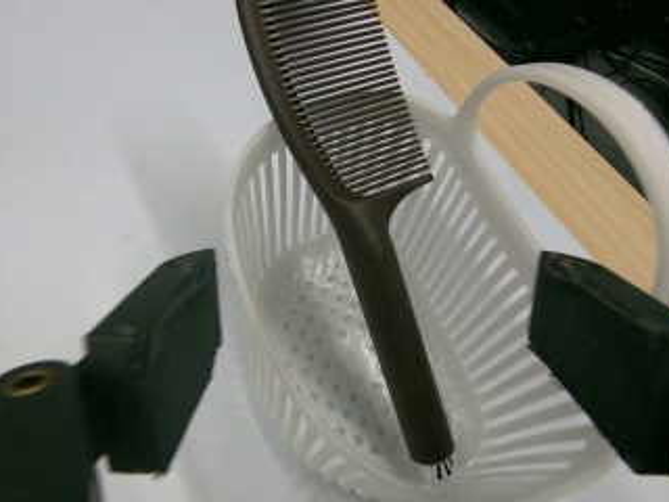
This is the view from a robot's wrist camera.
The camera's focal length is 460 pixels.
The camera is separated from the brown comb located at column 356, row 157 by 3.4 inches.
For the spot at pixel column 565, row 268 versus the white basket located at column 283, row 304, the deeper object is the white basket located at column 283, row 304.
The segment joining the white basket located at column 283, row 304 and the spot at pixel column 546, row 40 has a length of 59.0 inches.
The distance from the camera to the spot at pixel column 143, row 137 is 10.5 inches.
Measured in 3D, the distance from the spot at pixel column 72, row 160 to the spot at pixel column 143, row 105 is 2.2 inches.
The spot at pixel column 72, row 160 has a depth from the camera of 9.9 inches.
distance from the brown comb located at column 356, row 157 to the spot at pixel column 571, row 149 is roughly 11.8 inches
The straight-line distance between the spot at pixel column 565, row 268 and the spot at pixel column 143, row 137 is 9.8 inches.
